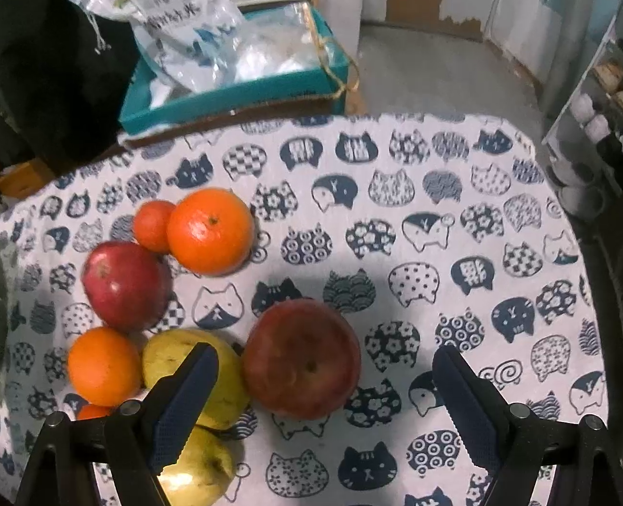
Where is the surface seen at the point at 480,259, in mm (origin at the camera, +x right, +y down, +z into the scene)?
(143, 4, 222)

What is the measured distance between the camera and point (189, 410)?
8.4 centimetres

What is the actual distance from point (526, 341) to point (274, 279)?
0.21m

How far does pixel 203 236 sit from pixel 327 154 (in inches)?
5.31

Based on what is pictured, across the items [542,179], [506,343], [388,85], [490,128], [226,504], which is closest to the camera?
[226,504]

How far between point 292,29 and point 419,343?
1.428ft

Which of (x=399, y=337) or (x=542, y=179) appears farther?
(x=542, y=179)

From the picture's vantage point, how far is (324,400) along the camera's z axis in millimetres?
151

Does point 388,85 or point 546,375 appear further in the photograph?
point 388,85

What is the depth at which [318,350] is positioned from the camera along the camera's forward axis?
0.15 metres

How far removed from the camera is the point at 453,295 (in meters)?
0.22

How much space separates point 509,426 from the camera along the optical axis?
5.9 cm

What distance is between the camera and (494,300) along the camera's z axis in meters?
0.21

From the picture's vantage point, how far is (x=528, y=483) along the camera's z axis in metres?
0.04

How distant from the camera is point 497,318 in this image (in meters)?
0.20

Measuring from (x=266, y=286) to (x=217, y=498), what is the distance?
0.529ft

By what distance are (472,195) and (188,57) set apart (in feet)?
1.52

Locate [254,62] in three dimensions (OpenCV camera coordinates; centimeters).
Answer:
(-8.9, -29.0, 37.8)

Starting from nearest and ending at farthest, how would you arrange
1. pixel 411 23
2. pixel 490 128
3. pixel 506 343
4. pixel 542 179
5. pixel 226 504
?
pixel 226 504 < pixel 506 343 < pixel 542 179 < pixel 490 128 < pixel 411 23

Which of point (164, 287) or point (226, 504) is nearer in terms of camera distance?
point (226, 504)

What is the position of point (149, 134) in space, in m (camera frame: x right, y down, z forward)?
(-0.246, -0.182, 0.377)

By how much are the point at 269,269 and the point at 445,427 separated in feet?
0.61

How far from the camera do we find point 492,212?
0.23 meters
